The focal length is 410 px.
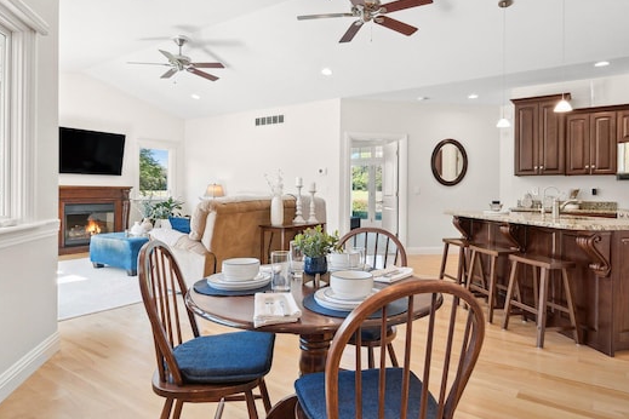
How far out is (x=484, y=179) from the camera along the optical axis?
710cm

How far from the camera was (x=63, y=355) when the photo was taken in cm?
285

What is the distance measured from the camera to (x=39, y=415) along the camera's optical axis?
83.6 inches

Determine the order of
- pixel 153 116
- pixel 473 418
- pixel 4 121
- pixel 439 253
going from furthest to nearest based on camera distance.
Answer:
pixel 153 116, pixel 439 253, pixel 4 121, pixel 473 418

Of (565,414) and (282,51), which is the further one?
(282,51)

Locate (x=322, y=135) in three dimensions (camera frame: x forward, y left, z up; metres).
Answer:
(7.05, -0.15, 1.30)

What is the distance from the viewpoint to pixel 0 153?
99.3 inches

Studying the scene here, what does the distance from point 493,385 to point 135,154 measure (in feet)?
25.2

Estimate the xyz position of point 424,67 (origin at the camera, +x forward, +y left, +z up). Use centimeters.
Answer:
(543, -149, 192)

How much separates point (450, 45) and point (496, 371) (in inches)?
150

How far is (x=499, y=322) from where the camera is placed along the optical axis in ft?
11.7

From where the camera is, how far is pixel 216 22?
16.4ft

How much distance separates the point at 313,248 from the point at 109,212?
6994 mm

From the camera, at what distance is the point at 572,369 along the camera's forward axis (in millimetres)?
2615

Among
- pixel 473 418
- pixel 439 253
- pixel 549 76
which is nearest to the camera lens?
pixel 473 418

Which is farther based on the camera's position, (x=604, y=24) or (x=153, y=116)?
(x=153, y=116)

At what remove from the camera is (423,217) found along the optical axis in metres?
7.04

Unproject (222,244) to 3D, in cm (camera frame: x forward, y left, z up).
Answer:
(426, 95, -36)

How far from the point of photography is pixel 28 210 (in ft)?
8.66

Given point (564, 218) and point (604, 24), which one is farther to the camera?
point (604, 24)

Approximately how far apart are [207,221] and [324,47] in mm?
2863

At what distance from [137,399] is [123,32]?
4.58m

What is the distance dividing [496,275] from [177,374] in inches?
125
